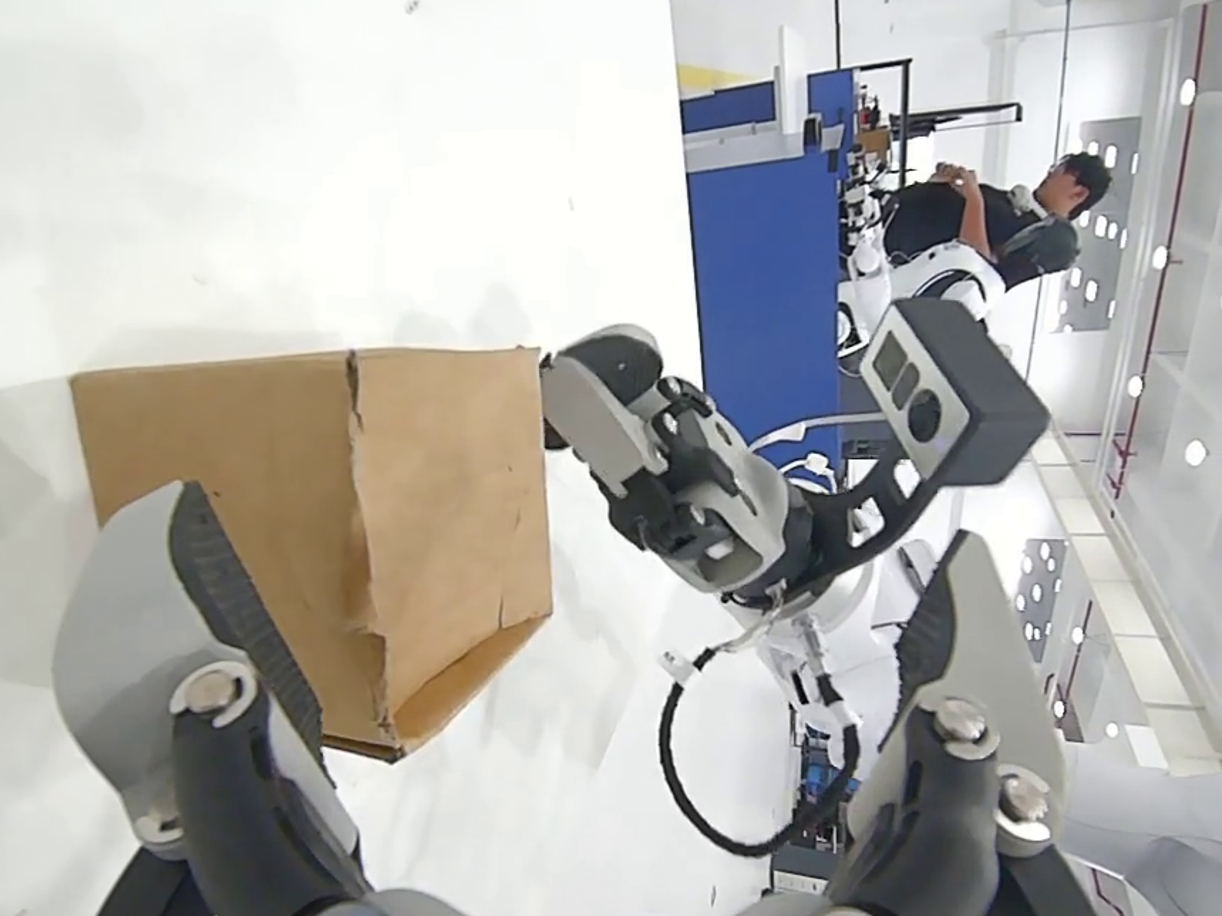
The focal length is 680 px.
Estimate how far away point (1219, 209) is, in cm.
523.4
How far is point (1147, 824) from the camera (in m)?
0.486
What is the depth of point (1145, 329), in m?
5.911
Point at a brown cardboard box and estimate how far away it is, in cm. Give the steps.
Location: (374, 491)
Edges: (303, 356), (334, 745)
Apparent span = √((334 − 303)² + (745 − 356)²) = 390 px
Physical span ≈ 8.3 cm
Depth = focal length × physical span ÷ apparent span = 680 × 8.3 ÷ 390 = 14.5 cm
